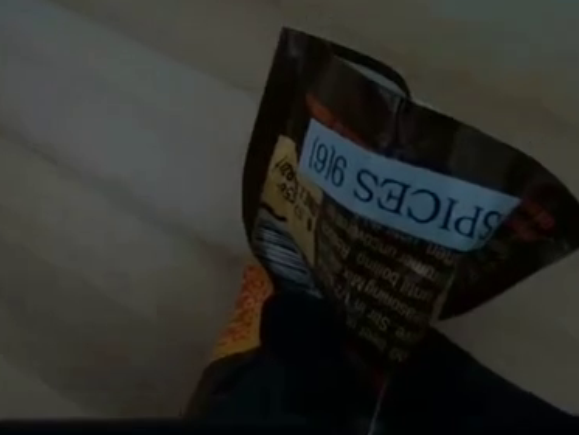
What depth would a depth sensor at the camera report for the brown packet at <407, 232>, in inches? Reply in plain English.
It's about 3 inches away.
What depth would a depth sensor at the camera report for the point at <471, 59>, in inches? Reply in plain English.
It's about 4 inches away.
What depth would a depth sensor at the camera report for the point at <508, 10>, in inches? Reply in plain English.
It's about 4 inches away.
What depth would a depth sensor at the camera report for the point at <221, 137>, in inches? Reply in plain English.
It's about 5 inches away.
